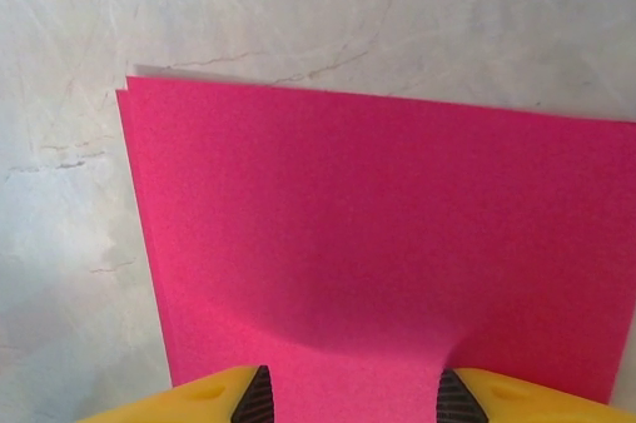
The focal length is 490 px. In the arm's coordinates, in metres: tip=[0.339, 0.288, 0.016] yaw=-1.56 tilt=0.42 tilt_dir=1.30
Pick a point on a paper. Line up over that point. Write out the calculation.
Paper: pixel (352, 243)
Where the gripper would land: (371, 369)
Error right in the picture ≈ -0.003 m
Error up in the picture ≈ 0.028 m
Picture right, in the arm's axes = (cos(yaw), sin(yaw)) = (cos(-1.56), sin(-1.56)) = (0.011, -1.000)
Picture up, in the arm's axes = (-sin(yaw), cos(yaw)) = (1.000, 0.011)
Move = error right × picture right + error up × picture up = -0.003 × (0.011, -1.000) + 0.028 × (1.000, 0.011) = (0.028, 0.003) m
Goal = tip + move = (0.339, 0.288) + (0.028, 0.003) = (0.367, 0.291) m
Distance to move = √(0.028² + 0.003²) = 0.028 m
Lined up to begin with (within 0.02 m)? 0.028 ≥ 0.02, so no
